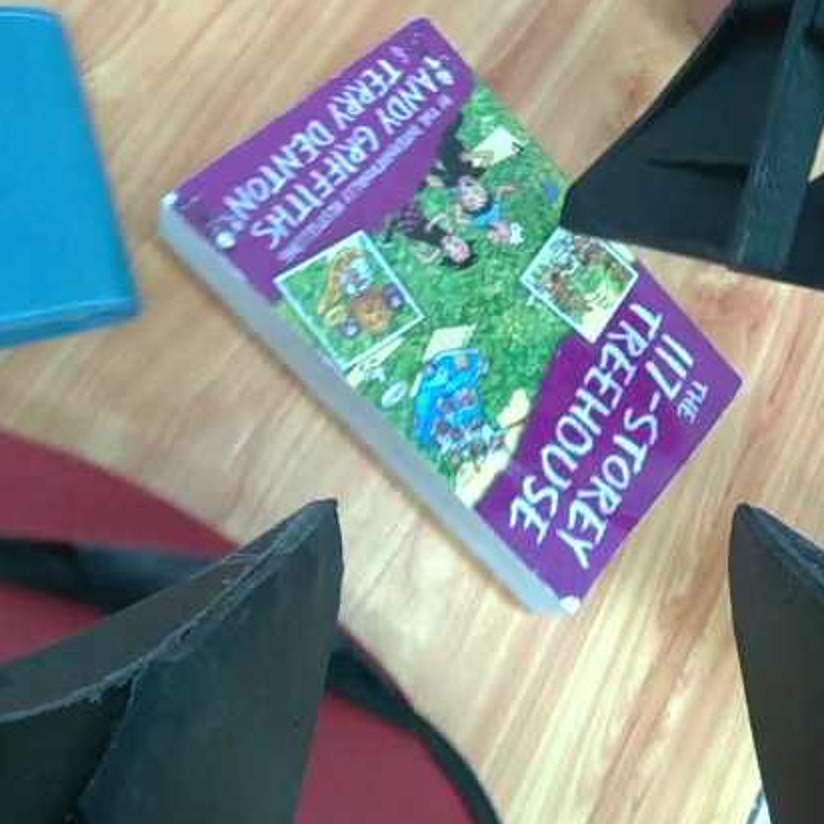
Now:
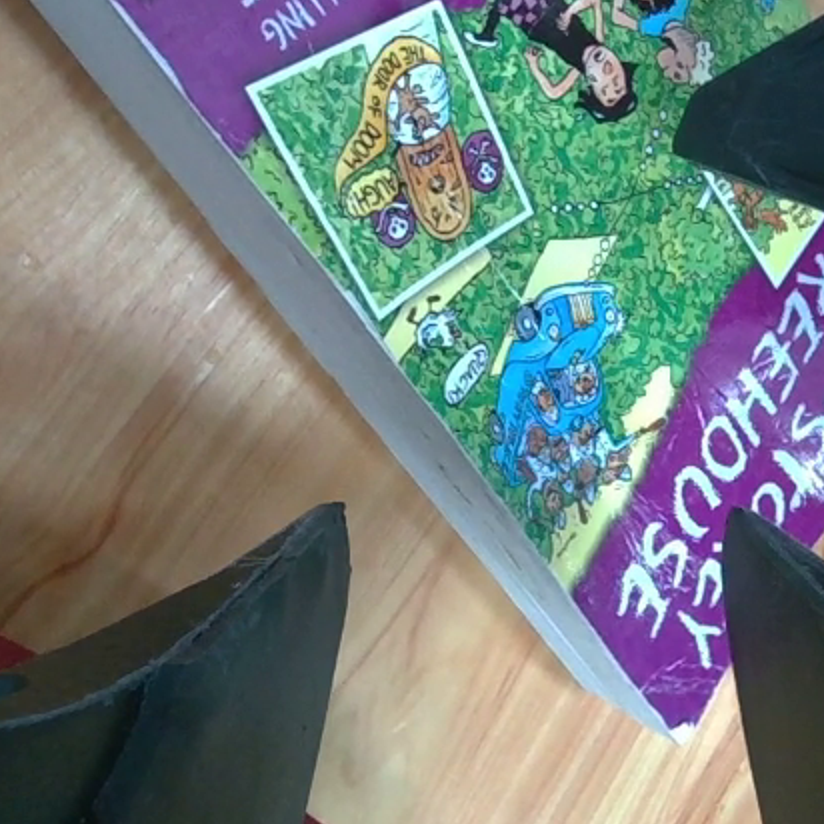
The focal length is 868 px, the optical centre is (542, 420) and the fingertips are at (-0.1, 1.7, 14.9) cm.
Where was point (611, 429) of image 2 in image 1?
[490, 423]
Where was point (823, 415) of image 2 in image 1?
[648, 414]
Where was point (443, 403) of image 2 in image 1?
[381, 407]
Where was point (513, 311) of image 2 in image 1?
[419, 364]
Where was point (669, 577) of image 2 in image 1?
[546, 509]
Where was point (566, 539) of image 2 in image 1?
[466, 480]
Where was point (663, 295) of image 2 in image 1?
[512, 351]
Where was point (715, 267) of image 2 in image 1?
[545, 334]
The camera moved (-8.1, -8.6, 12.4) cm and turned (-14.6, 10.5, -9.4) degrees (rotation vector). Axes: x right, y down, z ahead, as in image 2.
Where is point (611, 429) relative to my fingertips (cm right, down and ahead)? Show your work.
Same point in image 1: (490, 423)
Lens distortion: small
With the camera's turn undone = (490, 423) rotated by (14.6, -10.5, 9.4) degrees = (341, 171)
Parallax in x = 341 - 611 = -270 px
Pixels from centre = 341 - 542 = -201 px
Depth = (focal length * move right - pixels from centre * move ahead) / parallax = (868 * (-8.1) - (-201) * 12.4) / (-270) = (-7030.8 - (-2492.4)) / (-270) = -4538.4 / (-270) = 16.8 cm
Right of the camera = (x - centre x) * depth / focal length = (611 - 542) * 16.8 / 868 = 1.3 cm
Down from the camera = (y - centre y) * depth / focal length = (429 - 420) * 16.8 / 868 = 0.2 cm
From the fingertips = (right, down, depth) - fingertips = (1.3, 0.2, 16.8) - (-0.1, 1.7, 14.9) = (1.4, -1.5, 1.9) cm
Between the fingers? no
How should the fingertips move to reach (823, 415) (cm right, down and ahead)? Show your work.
Same point in image 1: (648, 414)
Lens distortion: small
With the camera's turn undone = (648, 414) rotated by (14.6, -10.5, 9.4) degrees = (507, 193)
Parallax in x = 507 - 823 = -316 px
Pixels from centre = 507 - 542 = -35 px
Depth = (focal length * move right - pixels from centre * move ahead) / parallax = (868 * (-8.1) - (-35) * 12.4) / (-316) = (-7030.8 - (-434)) / (-316) = -6596.8 / (-316) = 20.9 cm
Right of the camera = (x - centre x) * depth / focal length = (823 - 542) * 20.9 / 868 = 6.8 cm
Down from the camera = (y - centre y) * depth / focal length = (415 - 420) * 20.9 / 868 = -0.1 cm
From the fingertips = (right, down, depth) - fingertips = (6.8, -0.1, 20.9) - (-0.1, 1.7, 14.9) = (6.9, -1.8, 6.0) cm
Between the fingers? no
